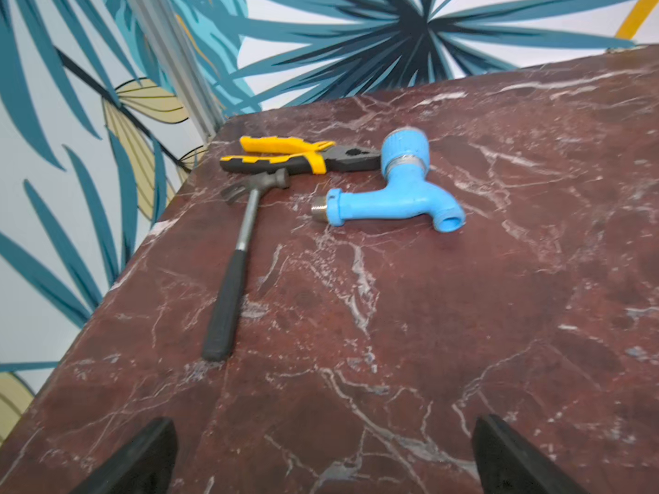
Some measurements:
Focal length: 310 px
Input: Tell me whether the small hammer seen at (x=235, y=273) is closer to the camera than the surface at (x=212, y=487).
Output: no
